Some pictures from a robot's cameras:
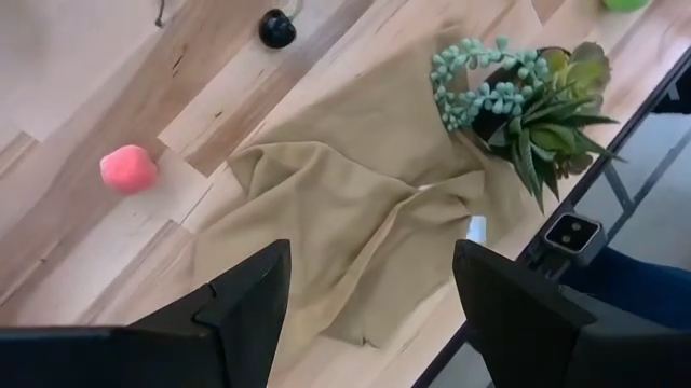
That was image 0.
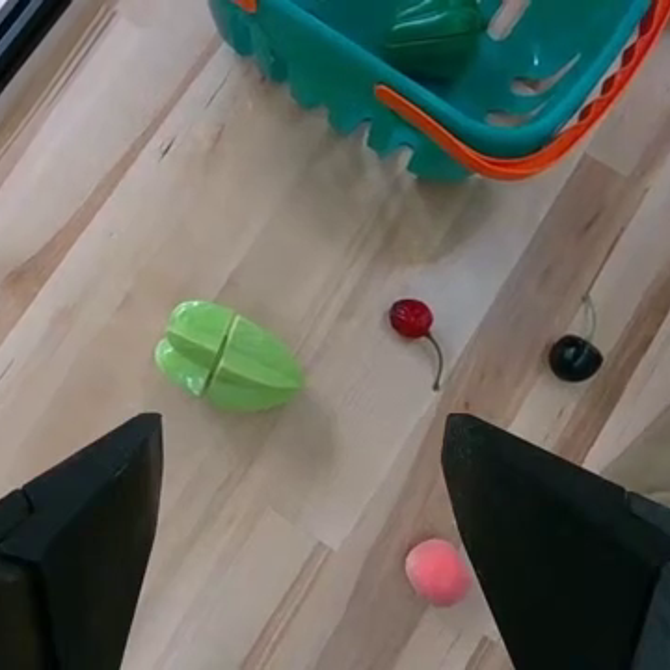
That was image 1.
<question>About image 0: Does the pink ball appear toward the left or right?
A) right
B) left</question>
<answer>B</answer>
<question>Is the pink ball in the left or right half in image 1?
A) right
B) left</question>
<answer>A</answer>
